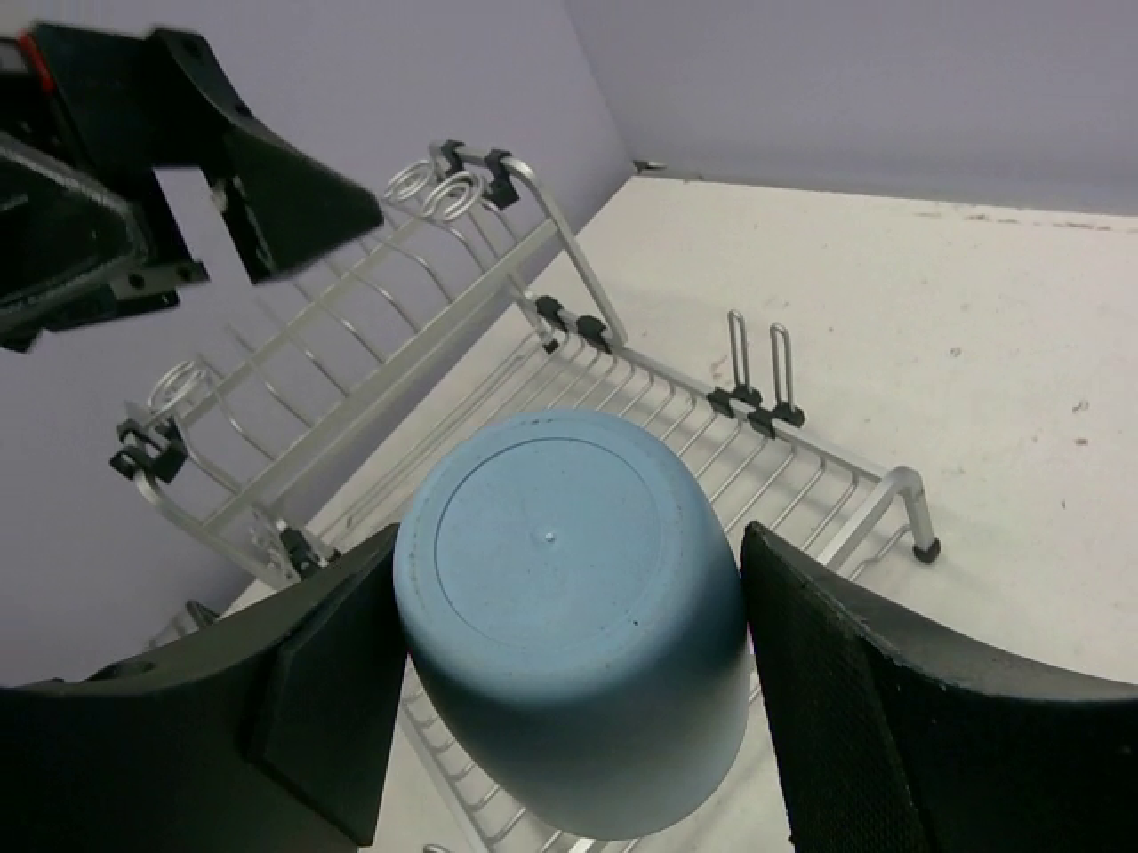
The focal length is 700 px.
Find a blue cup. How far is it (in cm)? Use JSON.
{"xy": [571, 596], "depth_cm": 10.3}
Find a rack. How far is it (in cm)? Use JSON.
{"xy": [226, 443], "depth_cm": 69.0}
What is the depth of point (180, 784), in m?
0.07
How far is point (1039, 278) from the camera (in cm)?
51.3
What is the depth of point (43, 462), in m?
0.59
